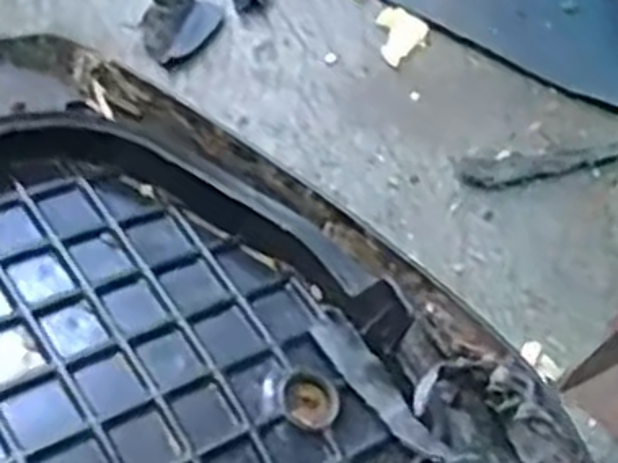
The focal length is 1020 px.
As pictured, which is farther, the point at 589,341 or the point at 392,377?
the point at 589,341

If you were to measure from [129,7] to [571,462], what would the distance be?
332mm

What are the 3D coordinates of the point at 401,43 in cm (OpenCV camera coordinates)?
(5.0, -10.1, 55.1)

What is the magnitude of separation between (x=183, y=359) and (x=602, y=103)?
26.1 centimetres

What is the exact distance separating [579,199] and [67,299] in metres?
0.26

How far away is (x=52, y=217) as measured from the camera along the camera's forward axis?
469 mm

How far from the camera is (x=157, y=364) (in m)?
0.43

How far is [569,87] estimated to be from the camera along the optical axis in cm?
53.9

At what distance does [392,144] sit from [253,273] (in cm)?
11.0

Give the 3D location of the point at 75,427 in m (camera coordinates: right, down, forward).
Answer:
(-0.092, 0.078, 0.404)

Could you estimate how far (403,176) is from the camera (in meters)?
0.53

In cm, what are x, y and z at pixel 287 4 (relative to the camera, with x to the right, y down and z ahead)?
(-1.1, -12.3, 56.0)

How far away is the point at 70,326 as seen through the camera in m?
0.43

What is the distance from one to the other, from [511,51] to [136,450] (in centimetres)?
29.0

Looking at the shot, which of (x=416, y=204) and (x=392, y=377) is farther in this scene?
(x=416, y=204)

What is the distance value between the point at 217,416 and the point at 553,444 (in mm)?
150

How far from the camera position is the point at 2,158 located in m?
0.48

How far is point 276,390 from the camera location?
1.465 feet

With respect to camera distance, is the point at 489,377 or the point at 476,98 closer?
the point at 489,377

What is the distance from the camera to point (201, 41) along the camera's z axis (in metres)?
0.55

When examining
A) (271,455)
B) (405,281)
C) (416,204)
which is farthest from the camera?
(416,204)

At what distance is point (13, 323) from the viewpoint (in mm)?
429

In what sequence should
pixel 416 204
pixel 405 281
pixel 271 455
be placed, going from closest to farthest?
pixel 271 455
pixel 405 281
pixel 416 204
